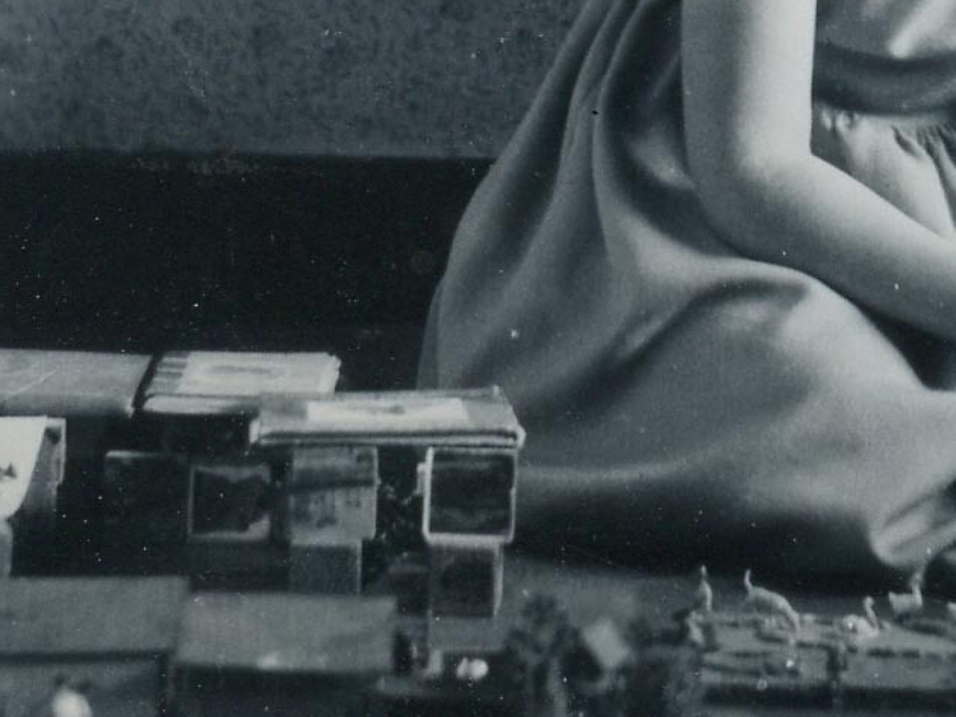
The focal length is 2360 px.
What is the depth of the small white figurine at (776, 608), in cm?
135.1
